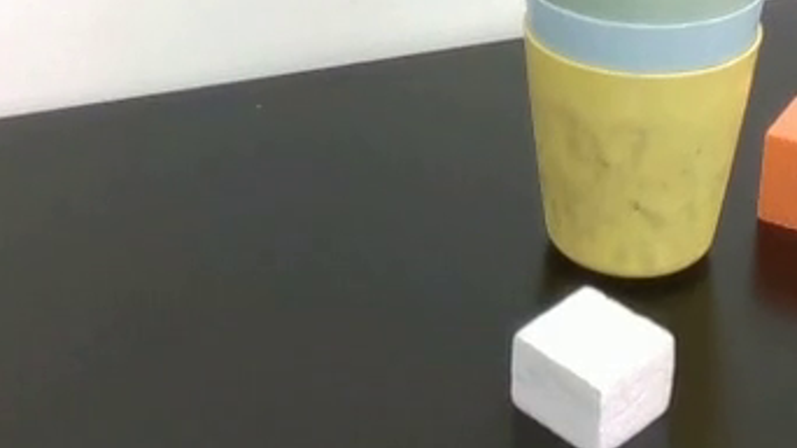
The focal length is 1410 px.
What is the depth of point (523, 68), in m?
0.684
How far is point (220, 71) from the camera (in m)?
0.666
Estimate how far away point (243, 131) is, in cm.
62.1
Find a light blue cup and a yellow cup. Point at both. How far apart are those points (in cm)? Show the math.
Light blue cup: pixel (635, 47), depth: about 45.4 cm
Yellow cup: pixel (635, 145), depth: about 47.5 cm
Difference across the image: about 3.3 cm
Depth difference = 47.5 - 45.4 = 2.1 cm
Distance = sqrt(difference across the image^2 + depth difference^2) = sqrt(3.3^2 + 2.1^2) = 3.9 cm
